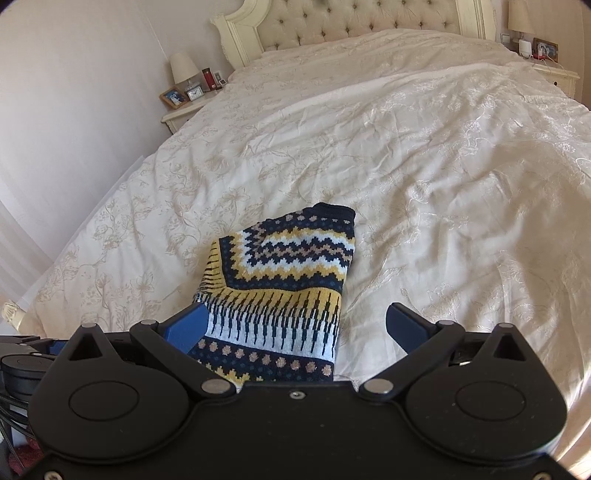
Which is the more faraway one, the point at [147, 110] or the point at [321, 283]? the point at [147, 110]
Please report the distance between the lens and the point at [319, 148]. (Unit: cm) 58.9 centimetres
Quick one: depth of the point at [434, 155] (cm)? 46.1 centimetres
